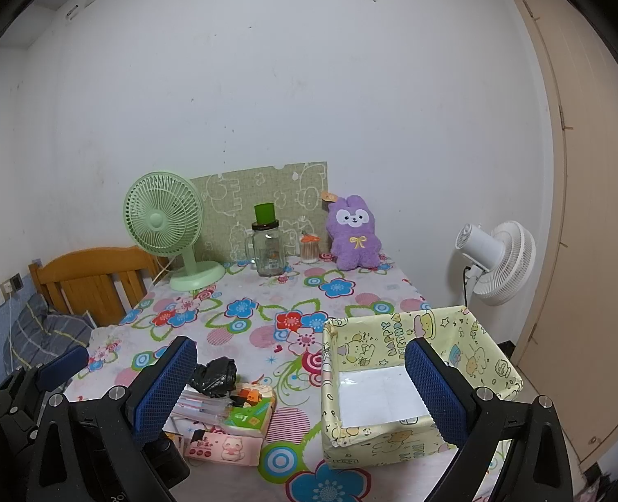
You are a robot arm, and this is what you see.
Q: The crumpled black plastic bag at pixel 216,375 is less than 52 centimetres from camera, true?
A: Yes
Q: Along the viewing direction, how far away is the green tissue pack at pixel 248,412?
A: 25 centimetres
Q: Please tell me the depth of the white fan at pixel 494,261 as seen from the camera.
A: 62 centimetres
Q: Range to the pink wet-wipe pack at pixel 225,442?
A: 21 centimetres
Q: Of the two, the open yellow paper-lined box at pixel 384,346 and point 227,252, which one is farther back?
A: Point 227,252
